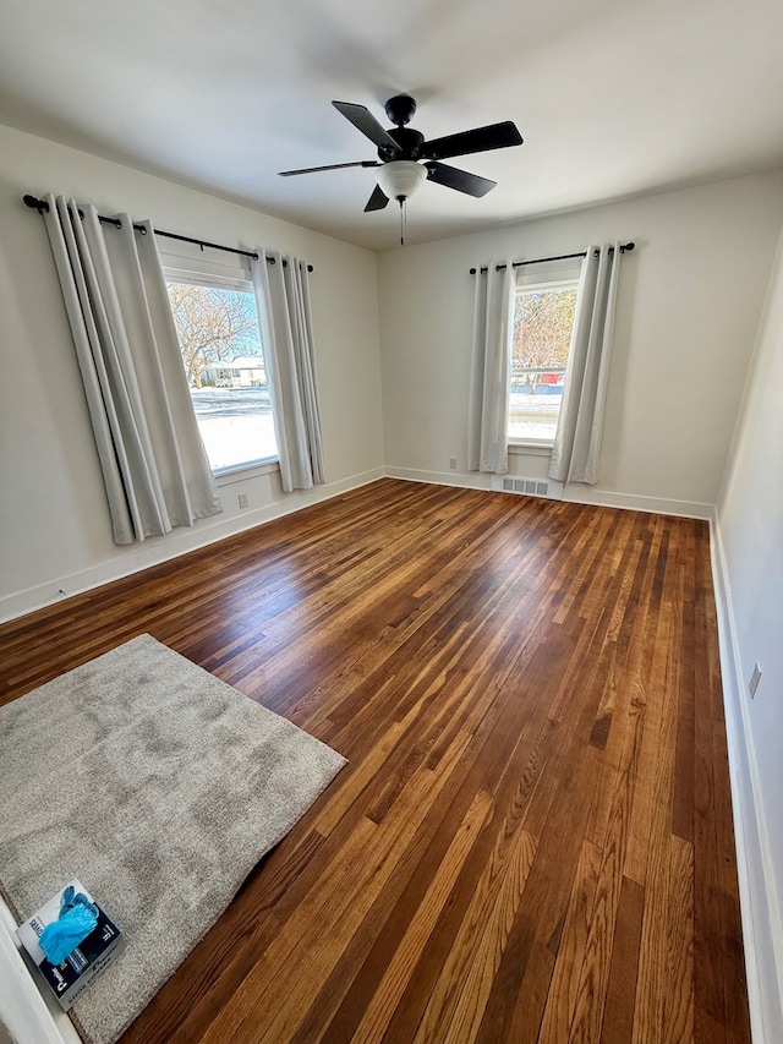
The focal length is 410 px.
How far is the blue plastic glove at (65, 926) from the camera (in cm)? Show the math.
Opposite edges: (86, 894), (50, 963)
True size ≈ 19.5 cm
Apparent size = √((86 − 50)² + (963 − 894)²) = 78 px
Depth = focal length × true size ÷ apparent size = 410 × 19.5 ÷ 78 = 102.5 cm
